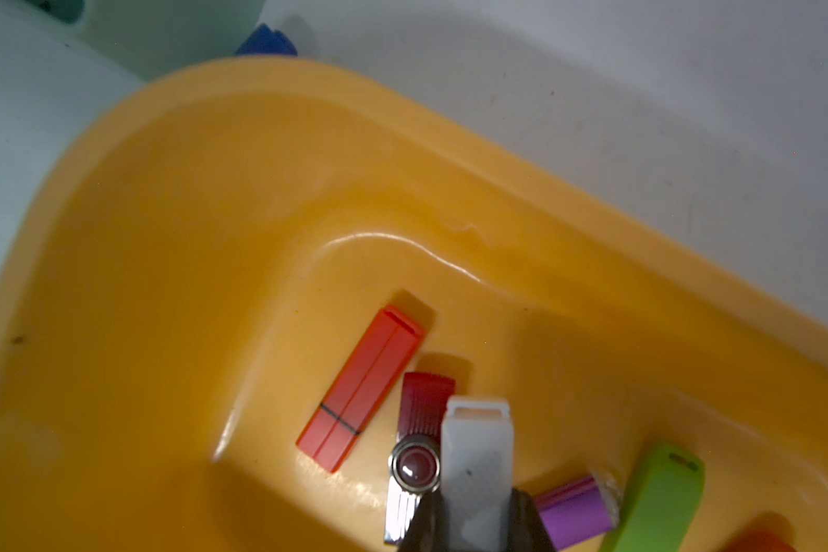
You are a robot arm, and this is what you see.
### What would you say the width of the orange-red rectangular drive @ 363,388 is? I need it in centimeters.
My estimate is 1.7 centimeters.

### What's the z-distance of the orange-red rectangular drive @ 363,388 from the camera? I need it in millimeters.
Its depth is about 118 millimeters.

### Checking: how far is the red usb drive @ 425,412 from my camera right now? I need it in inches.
4.6 inches or so.

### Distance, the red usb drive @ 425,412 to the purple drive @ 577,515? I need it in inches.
Looks like 2.4 inches.

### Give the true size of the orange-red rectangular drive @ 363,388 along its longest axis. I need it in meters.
0.056 meters or so.

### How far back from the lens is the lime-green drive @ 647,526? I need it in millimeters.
113 millimeters, roughly.

